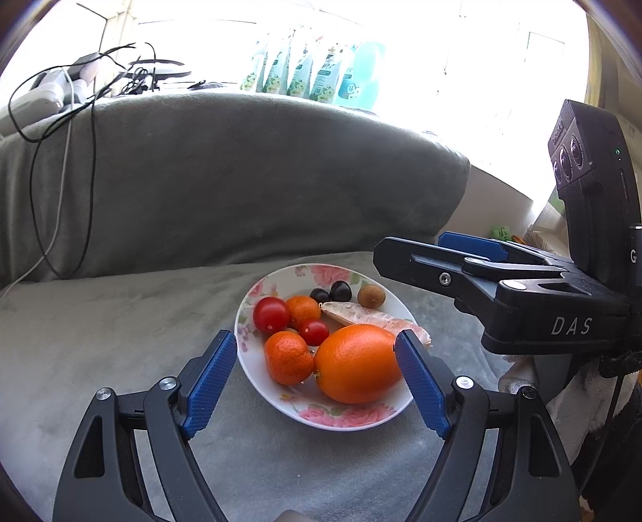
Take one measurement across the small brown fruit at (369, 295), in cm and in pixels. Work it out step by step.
Actual span ≈ 2.9 cm
Edge pixels: (358, 293), (385, 299)
Apparent span = √((385 - 358)² + (299 - 293)²) = 28 px
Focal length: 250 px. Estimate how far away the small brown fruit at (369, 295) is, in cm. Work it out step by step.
Depth = focal length × actual span / apparent span = 250 × 2.9 / 28 = 25.9 cm
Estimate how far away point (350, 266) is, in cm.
34.1
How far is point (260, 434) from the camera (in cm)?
15.4
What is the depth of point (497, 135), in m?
1.36
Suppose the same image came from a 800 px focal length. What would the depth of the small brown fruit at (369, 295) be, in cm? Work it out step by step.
Depth = focal length × actual span / apparent span = 800 × 2.9 / 28 = 82.9 cm
